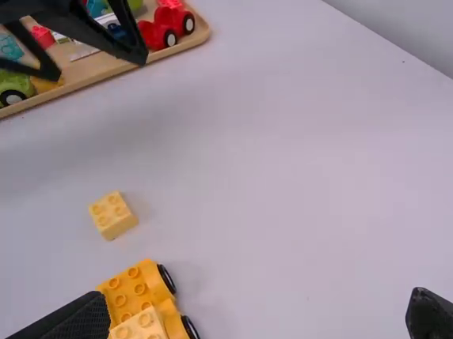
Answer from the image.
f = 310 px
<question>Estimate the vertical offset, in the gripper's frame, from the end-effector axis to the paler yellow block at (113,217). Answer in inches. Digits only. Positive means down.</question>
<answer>2.8</answer>
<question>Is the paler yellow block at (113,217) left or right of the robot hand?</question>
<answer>left</answer>
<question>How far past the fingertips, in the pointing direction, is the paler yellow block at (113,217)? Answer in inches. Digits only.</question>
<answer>6.8</answer>
